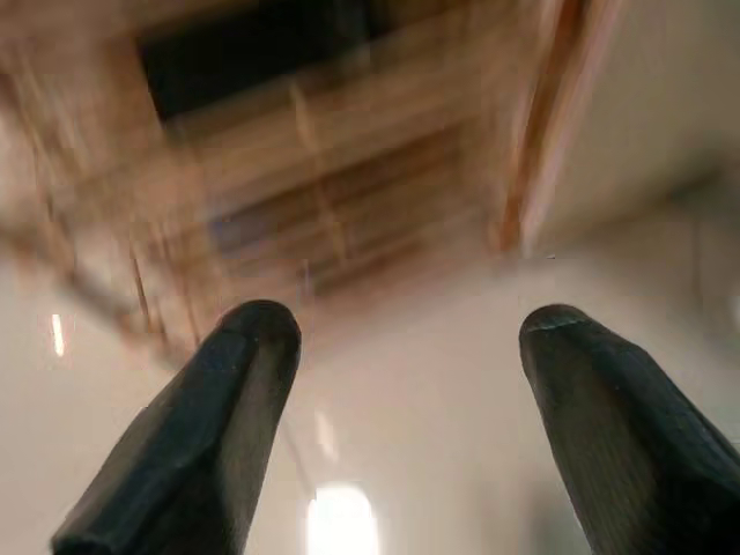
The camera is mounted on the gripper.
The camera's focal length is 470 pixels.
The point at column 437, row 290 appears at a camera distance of 88.7cm.
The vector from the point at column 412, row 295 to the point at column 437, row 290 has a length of 4.9cm.
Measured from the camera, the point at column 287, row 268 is 77.3cm away.
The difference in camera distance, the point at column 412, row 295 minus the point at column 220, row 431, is 82.7cm.
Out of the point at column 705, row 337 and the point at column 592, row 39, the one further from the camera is the point at column 705, row 337.
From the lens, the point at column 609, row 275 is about 87.1cm away.
